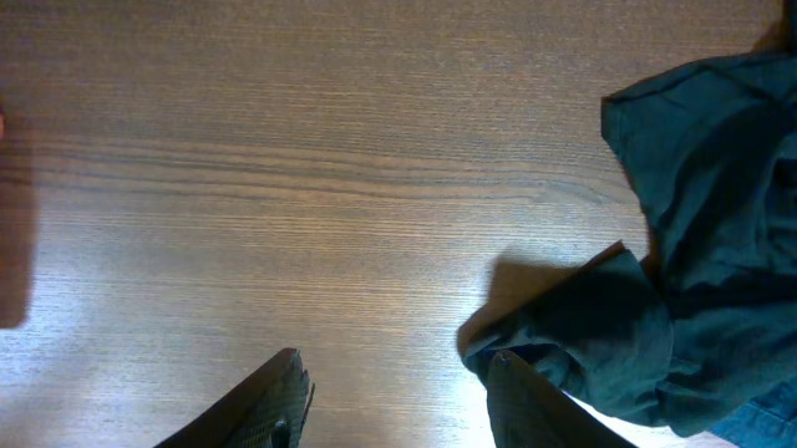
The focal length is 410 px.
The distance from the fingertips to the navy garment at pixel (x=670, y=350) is 25.6 centimeters.
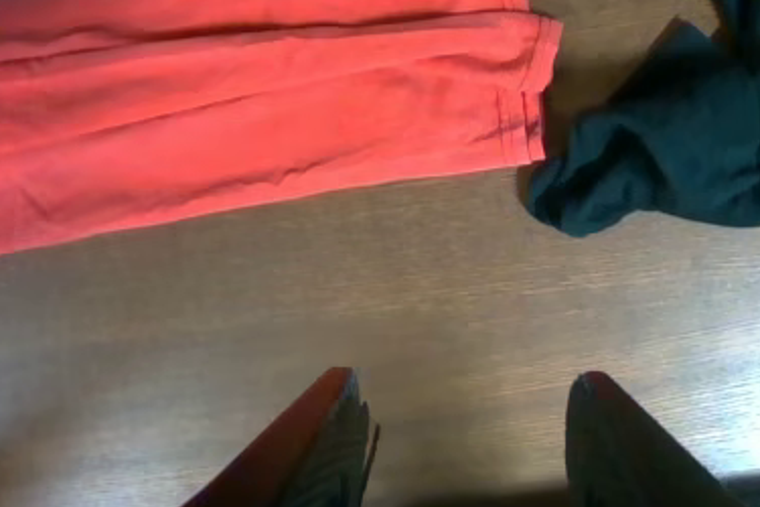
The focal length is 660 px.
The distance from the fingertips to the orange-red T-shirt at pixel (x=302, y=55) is 33.1 centimeters.
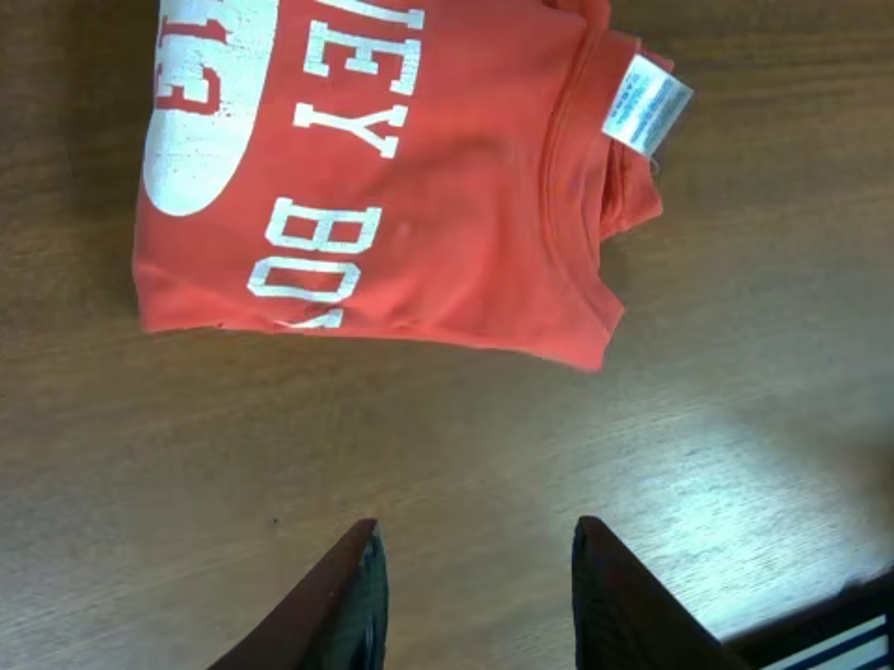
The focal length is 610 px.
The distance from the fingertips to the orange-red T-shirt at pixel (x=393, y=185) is 18.0 centimeters.
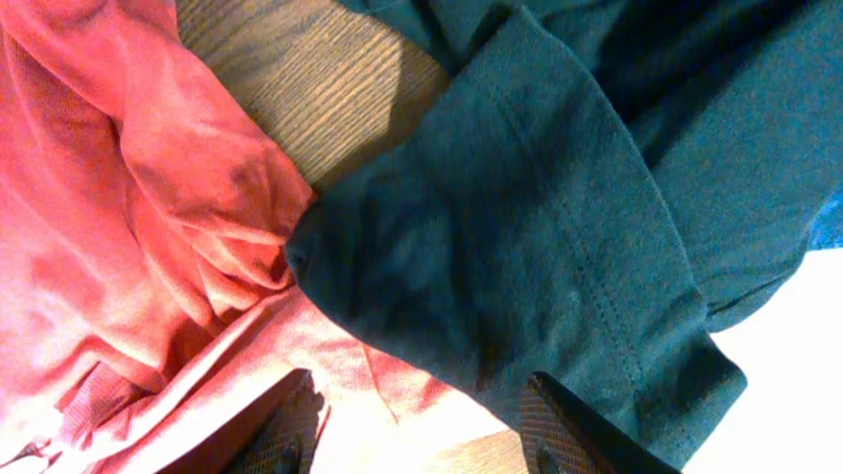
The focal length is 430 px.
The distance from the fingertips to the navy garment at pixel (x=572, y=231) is 8.2 centimeters.
